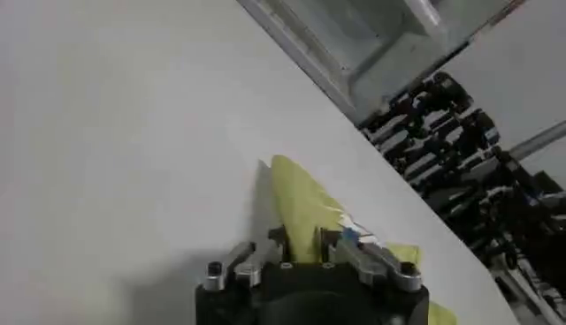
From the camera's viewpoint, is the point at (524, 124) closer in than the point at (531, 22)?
Nope
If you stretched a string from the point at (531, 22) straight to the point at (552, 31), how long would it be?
Around 12 centimeters
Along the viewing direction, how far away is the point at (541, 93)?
Around 156 centimeters
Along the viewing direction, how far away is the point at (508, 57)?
Around 147 centimeters
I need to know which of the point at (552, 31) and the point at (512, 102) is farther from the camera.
The point at (512, 102)
